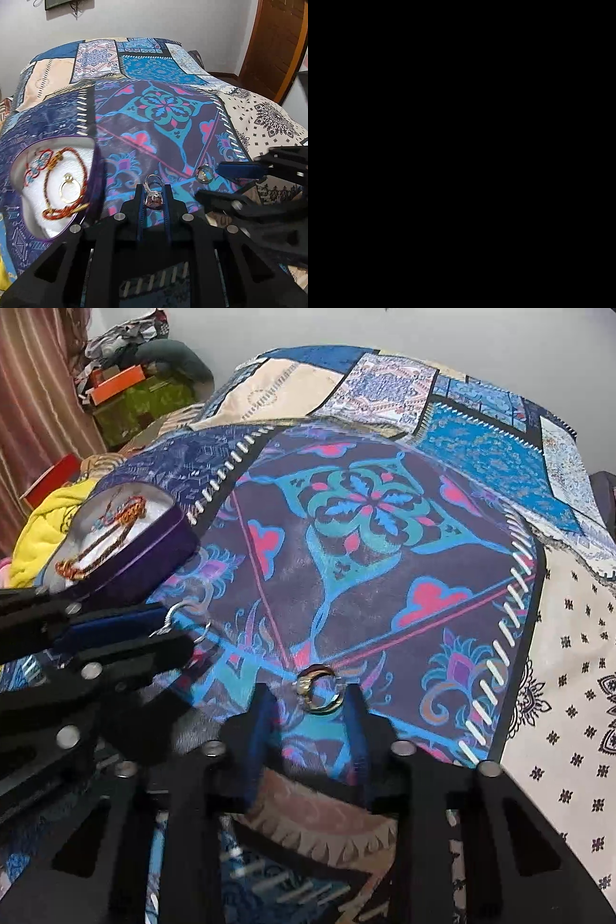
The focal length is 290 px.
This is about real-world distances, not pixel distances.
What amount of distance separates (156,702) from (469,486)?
9.18 inches

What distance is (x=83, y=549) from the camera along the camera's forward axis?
14.5cm

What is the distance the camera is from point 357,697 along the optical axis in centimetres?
10.7

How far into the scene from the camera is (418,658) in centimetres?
12.4

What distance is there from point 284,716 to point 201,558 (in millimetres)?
100

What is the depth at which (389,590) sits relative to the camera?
13.3 centimetres

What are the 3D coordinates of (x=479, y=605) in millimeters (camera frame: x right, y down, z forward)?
(83, -5, 124)

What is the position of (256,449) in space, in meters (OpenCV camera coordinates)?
(-0.037, -0.124, 0.190)

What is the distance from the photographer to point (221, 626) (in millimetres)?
139

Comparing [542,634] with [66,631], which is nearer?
[66,631]

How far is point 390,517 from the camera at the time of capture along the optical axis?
0.143 m

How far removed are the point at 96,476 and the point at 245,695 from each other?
2.860ft

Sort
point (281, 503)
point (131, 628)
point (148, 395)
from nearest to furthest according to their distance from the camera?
point (131, 628)
point (281, 503)
point (148, 395)

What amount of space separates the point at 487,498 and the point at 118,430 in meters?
1.756

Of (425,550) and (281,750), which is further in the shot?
(425,550)

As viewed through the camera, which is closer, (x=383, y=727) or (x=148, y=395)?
(x=383, y=727)

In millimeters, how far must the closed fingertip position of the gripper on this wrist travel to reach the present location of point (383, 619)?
52

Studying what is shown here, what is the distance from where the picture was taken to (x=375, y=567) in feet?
0.446

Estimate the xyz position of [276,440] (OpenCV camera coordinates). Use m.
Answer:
(-0.023, -0.131, 0.190)

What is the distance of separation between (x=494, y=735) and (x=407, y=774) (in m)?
0.073

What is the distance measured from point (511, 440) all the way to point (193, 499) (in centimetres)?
50.1

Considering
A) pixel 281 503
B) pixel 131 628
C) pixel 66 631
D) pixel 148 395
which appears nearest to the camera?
pixel 66 631

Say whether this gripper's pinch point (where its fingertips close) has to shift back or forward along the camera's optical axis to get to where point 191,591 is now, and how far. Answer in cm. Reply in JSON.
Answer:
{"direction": "forward", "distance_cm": 2.1}

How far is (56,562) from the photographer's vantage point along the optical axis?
129mm

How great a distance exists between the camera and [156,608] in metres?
0.119

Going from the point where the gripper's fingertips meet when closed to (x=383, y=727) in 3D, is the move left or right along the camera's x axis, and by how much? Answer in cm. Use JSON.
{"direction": "right", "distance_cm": 2.6}

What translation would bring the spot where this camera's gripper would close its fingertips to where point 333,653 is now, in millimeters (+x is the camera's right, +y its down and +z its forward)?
(13, -22, 2)
